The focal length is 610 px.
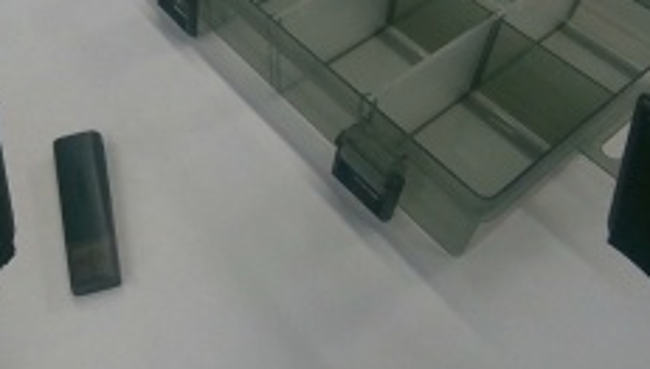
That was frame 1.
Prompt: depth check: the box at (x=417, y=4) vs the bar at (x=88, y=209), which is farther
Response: The box.

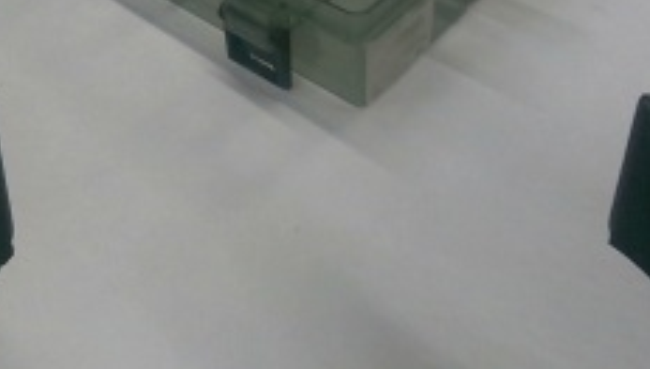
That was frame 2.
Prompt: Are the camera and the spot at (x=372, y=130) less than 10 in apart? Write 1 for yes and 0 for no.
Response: 1

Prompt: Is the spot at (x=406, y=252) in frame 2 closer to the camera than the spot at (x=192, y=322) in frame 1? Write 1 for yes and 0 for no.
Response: 1

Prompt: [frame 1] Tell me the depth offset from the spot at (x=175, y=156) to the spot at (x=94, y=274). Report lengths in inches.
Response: -1.3 in.

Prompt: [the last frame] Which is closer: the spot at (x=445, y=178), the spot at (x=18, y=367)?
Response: The spot at (x=18, y=367).

